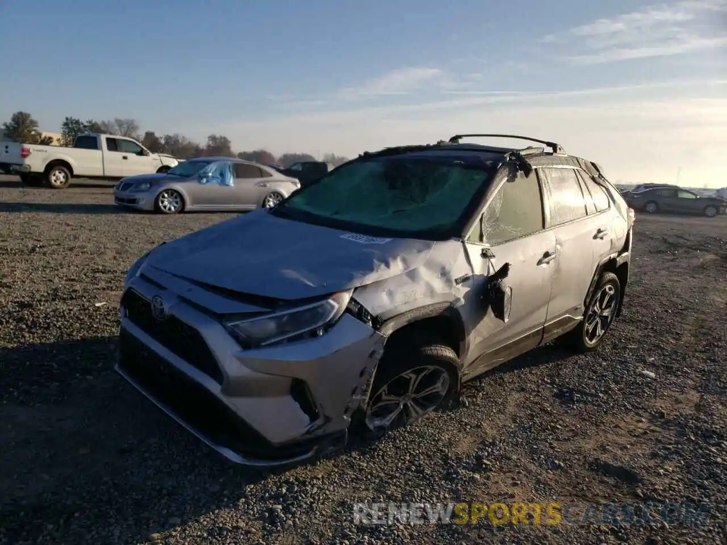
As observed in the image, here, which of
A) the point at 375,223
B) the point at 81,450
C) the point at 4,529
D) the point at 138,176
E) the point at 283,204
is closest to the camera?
the point at 4,529

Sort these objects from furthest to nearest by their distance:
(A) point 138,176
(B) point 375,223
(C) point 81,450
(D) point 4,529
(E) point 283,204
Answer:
1. (A) point 138,176
2. (E) point 283,204
3. (B) point 375,223
4. (C) point 81,450
5. (D) point 4,529

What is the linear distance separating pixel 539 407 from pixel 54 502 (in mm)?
3052

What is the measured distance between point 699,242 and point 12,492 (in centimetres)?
1598

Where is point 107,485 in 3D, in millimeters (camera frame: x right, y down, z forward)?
(-1272, 1058, 2740)

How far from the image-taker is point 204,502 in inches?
107

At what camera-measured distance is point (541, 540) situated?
2.62 meters

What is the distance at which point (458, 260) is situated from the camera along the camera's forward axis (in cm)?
332

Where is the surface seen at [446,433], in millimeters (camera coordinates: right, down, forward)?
(525, 1022, 3506)

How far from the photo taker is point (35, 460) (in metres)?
2.88

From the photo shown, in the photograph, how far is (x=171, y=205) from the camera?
1313 cm

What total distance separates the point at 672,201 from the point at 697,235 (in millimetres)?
12706

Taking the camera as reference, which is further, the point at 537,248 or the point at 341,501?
the point at 537,248

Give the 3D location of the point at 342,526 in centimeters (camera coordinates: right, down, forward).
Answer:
(-10, 120, 261)

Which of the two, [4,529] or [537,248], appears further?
[537,248]

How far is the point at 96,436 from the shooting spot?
3.12 meters

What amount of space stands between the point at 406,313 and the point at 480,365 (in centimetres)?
101

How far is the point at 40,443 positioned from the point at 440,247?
8.16ft

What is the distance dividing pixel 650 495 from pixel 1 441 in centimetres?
354

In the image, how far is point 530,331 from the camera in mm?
4035

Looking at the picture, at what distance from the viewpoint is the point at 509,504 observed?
2867mm

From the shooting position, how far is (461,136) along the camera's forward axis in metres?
5.33

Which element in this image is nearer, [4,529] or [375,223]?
[4,529]
